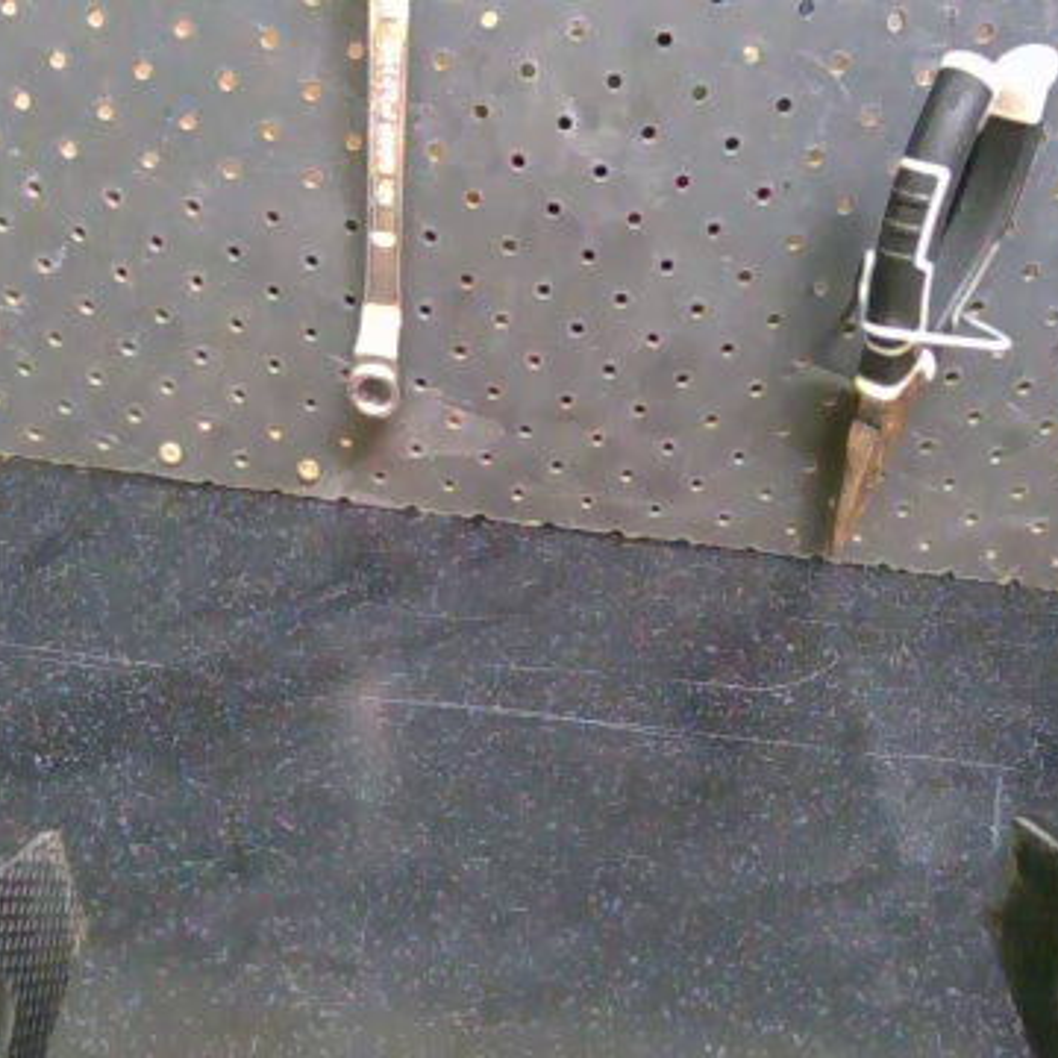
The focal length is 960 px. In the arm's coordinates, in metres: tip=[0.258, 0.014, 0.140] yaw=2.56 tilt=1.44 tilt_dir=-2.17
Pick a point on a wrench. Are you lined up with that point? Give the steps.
Wrench: at (380, 204)
Going straight down, the gripper lands: below the picture
Error right in the picture: about -0.054 m
Error up in the picture: about 0.236 m
Picture right, in the arm's axes = (cos(yaw), sin(yaw)) = (cos(2.56), sin(2.56)) = (-0.836, 0.549)
Picture up, in the arm's axes = (-sin(yaw), cos(yaw)) = (-0.549, -0.836)
Move = error right * picture right + error up * picture up = -0.054 * (-0.836, 0.549) + 0.236 * (-0.549, -0.836) = (-0.084, -0.227) m
New position = tip + move = (0.258, 0.014) + (-0.084, -0.227) = (0.174, -0.213) m
Distance to move = sqrt((-0.084)^2 + (-0.227)^2) = 0.242 m
Lined up (within 0.02 m)? 0.242 >= 0.02, so no
